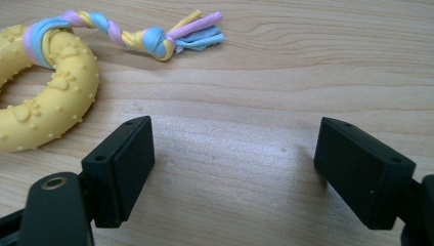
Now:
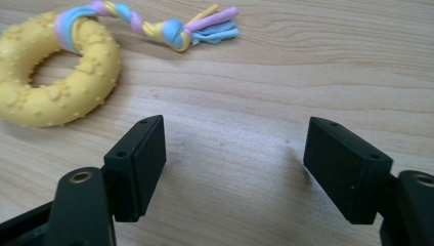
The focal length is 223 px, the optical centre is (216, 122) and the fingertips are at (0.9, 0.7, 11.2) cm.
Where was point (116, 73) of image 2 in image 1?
[94, 87]
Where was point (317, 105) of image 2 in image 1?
[312, 108]
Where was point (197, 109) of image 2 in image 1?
[184, 121]
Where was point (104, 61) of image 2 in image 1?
[79, 75]
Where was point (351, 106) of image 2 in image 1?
[346, 107]
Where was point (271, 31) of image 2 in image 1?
[258, 34]
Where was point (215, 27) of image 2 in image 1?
[199, 33]
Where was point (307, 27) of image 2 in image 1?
[294, 29]
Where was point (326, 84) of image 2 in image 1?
[318, 86]
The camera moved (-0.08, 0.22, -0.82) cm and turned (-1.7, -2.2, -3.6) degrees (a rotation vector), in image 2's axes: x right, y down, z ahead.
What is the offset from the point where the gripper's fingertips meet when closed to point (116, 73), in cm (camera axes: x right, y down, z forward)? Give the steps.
In image 1: (94, 87)
Lens distortion: small
Corrected for the turn = (94, 87) rotated by (1.7, 2.2, 3.6) degrees = (107, 74)
Parallax in x = 107 - 116 = -9 px, too small to triangulate
Depth: about 11.8 cm
Right of the camera = (x - centre x) * depth / focal length = (116 - 216) * 11.8 / 223 = -5.3 cm
Down from the camera = (y - centre y) * depth / focal length = (73 - 122) * 11.8 / 223 = -2.6 cm
Offset = (right, down, depth) - fingertips = (-5.3, -2.6, 11.8) - (0.9, 0.7, 11.2) = (-6.2, -3.3, 0.6) cm
Would closing now pinch that exact spot? no
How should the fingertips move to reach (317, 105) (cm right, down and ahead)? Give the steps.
In image 1: (312, 108)
Lens distortion: small
Corrected for the turn = (312, 108) rotated by (1.7, 2.2, 3.6) degrees = (323, 107)
Parallax in x = 323 - 317 = 6 px, too small to triangulate
Depth: about 12.3 cm
Right of the camera = (x - centre x) * depth / focal length = (317 - 216) * 12.3 / 223 = 5.6 cm
Down from the camera = (y - centre y) * depth / focal length = (105 - 122) * 12.3 / 223 = -0.9 cm
Offset = (right, down, depth) - fingertips = (5.6, -0.9, 12.3) - (0.9, 0.7, 11.2) = (4.7, -1.6, 1.1) cm
Would closing now pinch that exact spot? maybe
